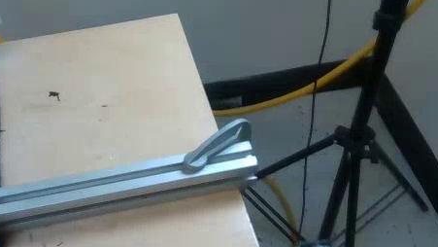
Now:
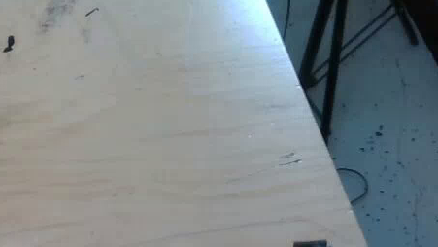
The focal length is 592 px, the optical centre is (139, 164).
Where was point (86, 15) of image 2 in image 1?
out of view
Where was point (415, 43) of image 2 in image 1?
[425, 209]
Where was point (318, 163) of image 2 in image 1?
out of view
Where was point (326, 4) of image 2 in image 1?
[339, 194]
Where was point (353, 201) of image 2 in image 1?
out of view
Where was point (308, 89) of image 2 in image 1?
out of view
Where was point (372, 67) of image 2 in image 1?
[385, 232]
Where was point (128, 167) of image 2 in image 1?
out of view
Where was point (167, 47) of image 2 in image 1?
out of view
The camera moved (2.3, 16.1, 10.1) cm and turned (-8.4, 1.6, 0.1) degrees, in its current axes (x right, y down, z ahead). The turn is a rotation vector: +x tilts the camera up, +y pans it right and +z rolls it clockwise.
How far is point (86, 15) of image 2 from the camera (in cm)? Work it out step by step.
Same point in image 1: out of view, so can't triangulate
Estimated depth ≈ 38.1 cm
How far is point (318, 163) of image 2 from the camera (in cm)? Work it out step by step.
Same point in image 1: out of view, so can't triangulate
Estimated depth ≈ 32.0 cm
